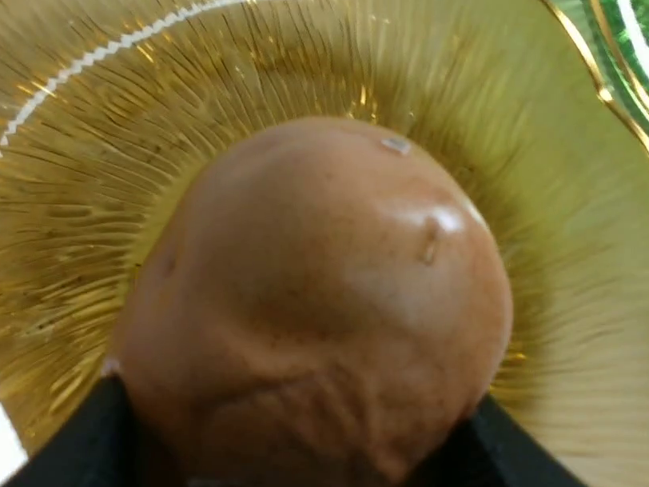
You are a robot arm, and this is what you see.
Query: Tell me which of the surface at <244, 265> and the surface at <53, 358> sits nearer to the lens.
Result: The surface at <244, 265>
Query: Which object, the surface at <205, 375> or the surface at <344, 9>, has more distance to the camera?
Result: The surface at <344, 9>
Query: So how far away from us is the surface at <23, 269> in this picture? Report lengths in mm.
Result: 226 mm
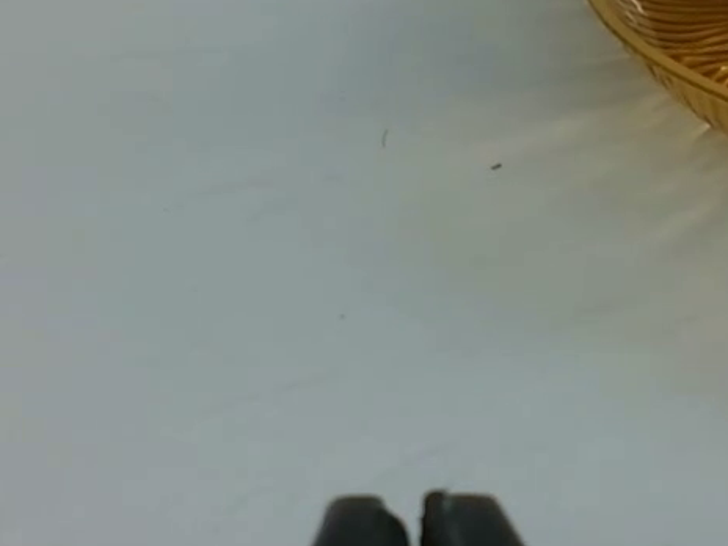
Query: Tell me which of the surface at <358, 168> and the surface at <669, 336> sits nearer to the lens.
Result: The surface at <669, 336>
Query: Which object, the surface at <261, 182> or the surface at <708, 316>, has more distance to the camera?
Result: The surface at <261, 182>
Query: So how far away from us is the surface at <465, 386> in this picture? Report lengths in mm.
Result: 290 mm
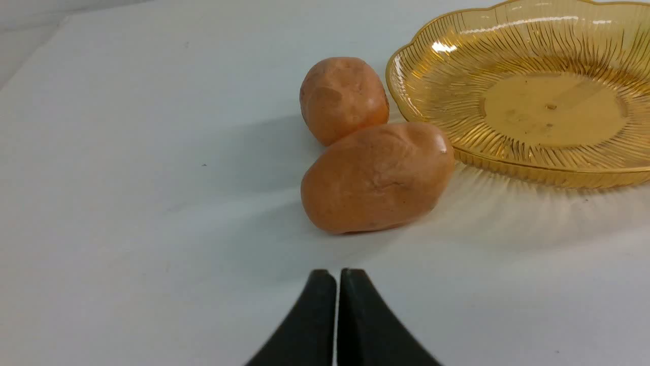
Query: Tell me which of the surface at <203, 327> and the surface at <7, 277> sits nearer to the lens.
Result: The surface at <203, 327>
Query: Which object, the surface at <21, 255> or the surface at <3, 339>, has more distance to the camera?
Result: The surface at <21, 255>
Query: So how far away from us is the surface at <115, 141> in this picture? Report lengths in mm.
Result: 413 mm
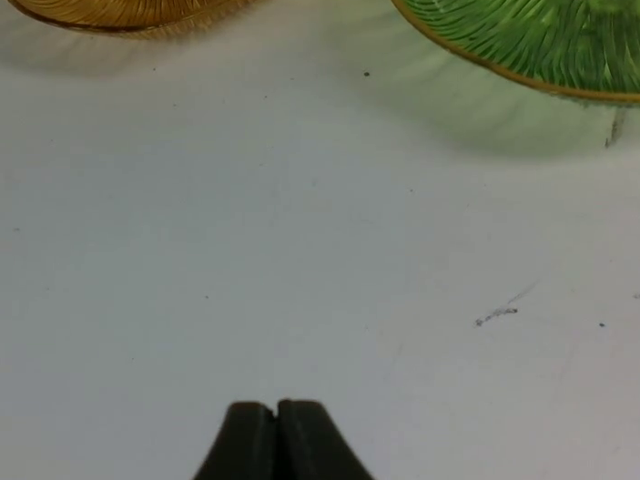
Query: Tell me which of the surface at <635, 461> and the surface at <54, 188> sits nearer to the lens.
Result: The surface at <635, 461>
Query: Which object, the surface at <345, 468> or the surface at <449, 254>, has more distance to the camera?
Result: The surface at <449, 254>
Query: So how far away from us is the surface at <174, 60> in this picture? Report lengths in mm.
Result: 448 mm
